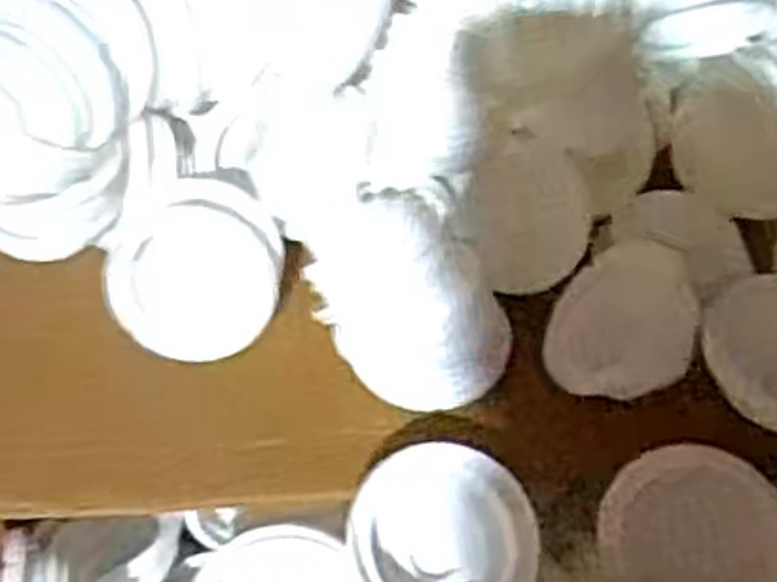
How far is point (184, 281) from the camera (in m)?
0.52
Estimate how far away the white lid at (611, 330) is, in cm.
52.5
